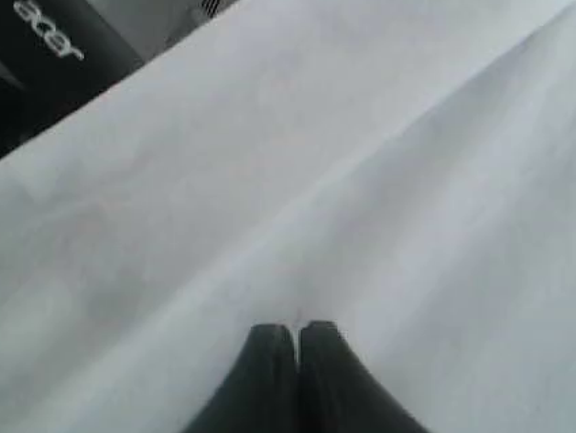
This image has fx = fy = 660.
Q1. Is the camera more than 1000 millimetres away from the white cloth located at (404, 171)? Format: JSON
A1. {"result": false}

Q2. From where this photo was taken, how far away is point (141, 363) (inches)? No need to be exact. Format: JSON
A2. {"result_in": 26}

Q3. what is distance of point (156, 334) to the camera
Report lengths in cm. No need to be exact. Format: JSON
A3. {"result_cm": 67}

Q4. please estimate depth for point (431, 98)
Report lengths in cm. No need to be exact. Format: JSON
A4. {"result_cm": 79}

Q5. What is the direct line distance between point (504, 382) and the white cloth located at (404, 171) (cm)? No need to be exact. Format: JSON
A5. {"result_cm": 28}

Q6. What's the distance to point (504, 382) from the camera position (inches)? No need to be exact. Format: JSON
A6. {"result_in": 32}

